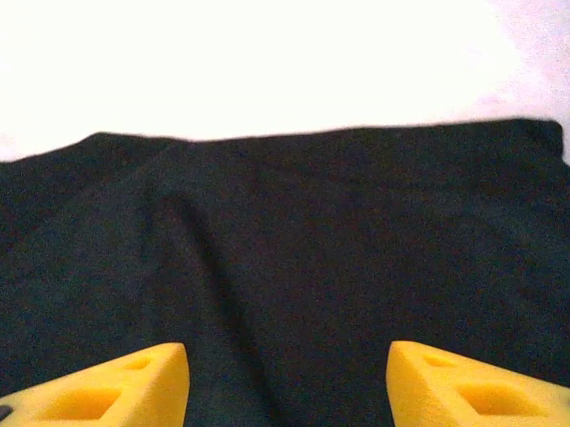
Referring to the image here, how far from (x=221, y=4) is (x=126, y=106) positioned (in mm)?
92

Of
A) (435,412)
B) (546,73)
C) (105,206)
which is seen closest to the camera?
(435,412)

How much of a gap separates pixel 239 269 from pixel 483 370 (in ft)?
0.544

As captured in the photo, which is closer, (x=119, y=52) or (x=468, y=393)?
(x=468, y=393)

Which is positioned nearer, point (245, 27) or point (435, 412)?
point (435, 412)

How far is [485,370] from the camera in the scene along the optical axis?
0.074 m

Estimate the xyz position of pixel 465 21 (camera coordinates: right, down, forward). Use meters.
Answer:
(0.096, -0.103, 0.209)

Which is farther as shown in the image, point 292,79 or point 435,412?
point 292,79

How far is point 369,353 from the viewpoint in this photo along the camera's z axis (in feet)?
0.678

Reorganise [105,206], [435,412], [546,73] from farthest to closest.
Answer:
[105,206]
[546,73]
[435,412]

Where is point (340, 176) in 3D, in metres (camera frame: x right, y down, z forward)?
(0.031, -0.021, 0.218)

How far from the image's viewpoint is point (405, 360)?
8.0cm

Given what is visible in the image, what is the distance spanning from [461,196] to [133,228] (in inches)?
7.60

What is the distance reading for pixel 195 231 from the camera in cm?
23.6

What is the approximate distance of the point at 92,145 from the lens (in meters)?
0.266

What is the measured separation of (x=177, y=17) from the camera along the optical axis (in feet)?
0.844

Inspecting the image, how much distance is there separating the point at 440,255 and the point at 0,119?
1.068 ft

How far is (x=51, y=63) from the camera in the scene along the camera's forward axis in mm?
284

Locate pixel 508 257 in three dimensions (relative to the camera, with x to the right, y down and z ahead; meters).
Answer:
(0.110, 0.022, 0.192)

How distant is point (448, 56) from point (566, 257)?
11.7 centimetres

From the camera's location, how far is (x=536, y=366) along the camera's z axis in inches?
7.30

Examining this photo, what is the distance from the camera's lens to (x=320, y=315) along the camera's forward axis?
0.700ft

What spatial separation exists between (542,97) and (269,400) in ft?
0.701
